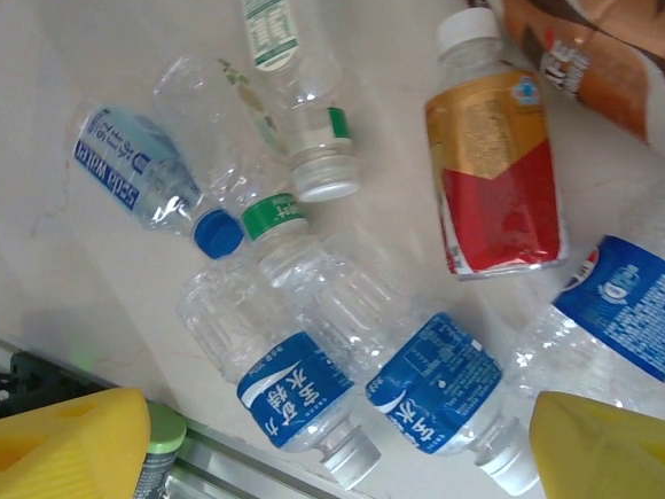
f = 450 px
Listing them left to right as the camera sees them, which should I name first, the blue-labelled bottle located at (283, 395) or the red-and-orange bottle located at (495, 171)?
the blue-labelled bottle
If y increases upward from the bottom of the image, is the y of the blue-labelled bottle located at (283, 395) minus the y of the red-and-orange bottle located at (495, 171) positive or negative?
negative
Which direction, left or right, would the blue-labelled bottle located at (283, 395) need to go to end up on the other side of the red-and-orange bottle located at (495, 171) as seen by the camera?
right
